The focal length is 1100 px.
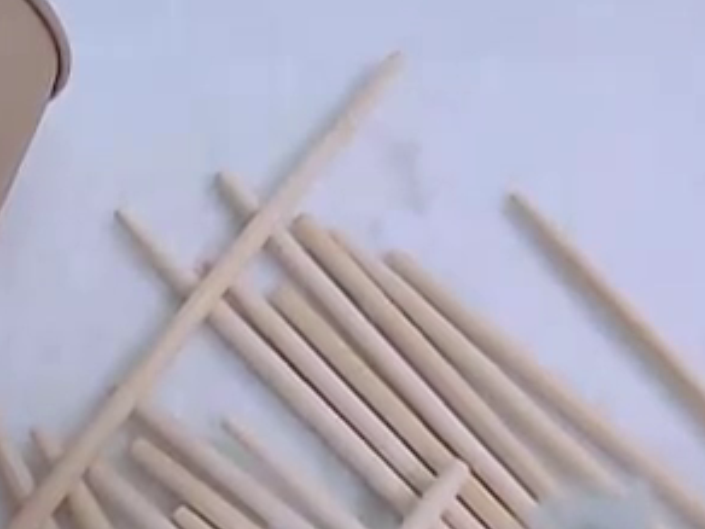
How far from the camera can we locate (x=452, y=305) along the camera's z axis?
223 millimetres

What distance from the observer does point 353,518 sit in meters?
0.200

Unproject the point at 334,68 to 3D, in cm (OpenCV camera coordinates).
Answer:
(-0.4, -4.3, 24.5)

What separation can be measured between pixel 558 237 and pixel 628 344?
0.027 m

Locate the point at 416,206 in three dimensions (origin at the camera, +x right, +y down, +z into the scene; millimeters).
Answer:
(14, -12, 234)

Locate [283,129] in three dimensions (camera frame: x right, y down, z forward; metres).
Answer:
(-0.015, -0.029, 0.238)

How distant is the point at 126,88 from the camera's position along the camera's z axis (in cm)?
23.7

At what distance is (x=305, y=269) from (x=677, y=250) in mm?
81

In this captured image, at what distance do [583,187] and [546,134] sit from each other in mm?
15

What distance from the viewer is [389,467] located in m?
0.207

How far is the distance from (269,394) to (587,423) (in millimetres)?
64

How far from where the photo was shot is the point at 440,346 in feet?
0.719

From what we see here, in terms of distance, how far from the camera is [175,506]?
0.198 m

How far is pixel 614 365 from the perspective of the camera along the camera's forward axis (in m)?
0.224

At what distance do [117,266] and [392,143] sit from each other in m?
0.064

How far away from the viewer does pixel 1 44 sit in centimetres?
17.8

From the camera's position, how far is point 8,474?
0.195 m

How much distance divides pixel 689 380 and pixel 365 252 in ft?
0.232
